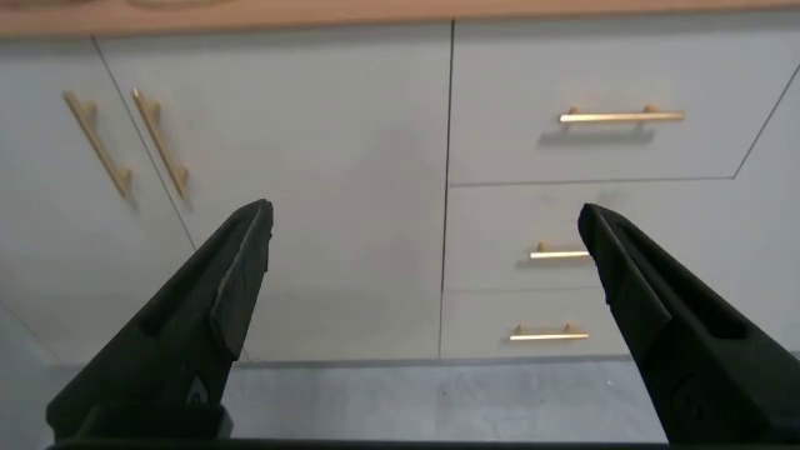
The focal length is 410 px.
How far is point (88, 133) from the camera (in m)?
0.461
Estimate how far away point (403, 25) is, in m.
0.395
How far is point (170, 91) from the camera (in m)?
0.440
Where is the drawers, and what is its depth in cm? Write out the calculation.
Location: (525, 75)
Edges: (452, 103), (781, 95)
Apparent size = sqrt((781 - 452)^2 + (103 - 95)^2) = 329 px
True size: about 36.4 cm
Depth = focal length * true size / apparent size = 410 * 36.4 / 329 = 45.4 cm
